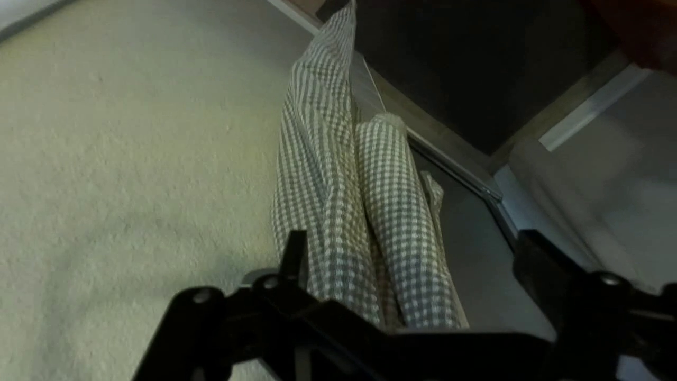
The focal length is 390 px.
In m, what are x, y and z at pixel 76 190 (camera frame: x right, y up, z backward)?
(-0.210, 0.001, -0.309)

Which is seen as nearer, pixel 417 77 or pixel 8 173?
pixel 8 173

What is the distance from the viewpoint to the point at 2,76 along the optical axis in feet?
1.106

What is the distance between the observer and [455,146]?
1.553 metres

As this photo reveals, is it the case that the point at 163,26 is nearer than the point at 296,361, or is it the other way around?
the point at 296,361

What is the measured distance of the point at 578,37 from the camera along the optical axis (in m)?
1.301

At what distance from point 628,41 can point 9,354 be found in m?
1.576

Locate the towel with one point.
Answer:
(407, 228)

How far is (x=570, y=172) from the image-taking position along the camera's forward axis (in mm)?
1156

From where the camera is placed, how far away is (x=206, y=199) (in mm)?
392

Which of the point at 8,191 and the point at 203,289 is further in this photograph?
the point at 8,191

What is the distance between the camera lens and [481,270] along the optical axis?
47.34 inches

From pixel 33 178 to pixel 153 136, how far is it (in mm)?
126

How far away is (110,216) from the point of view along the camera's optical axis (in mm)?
312

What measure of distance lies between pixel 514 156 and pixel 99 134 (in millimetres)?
1155

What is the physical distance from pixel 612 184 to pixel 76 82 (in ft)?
3.978

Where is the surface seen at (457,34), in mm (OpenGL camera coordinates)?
(379, 514, -1265)

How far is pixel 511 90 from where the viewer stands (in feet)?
4.624
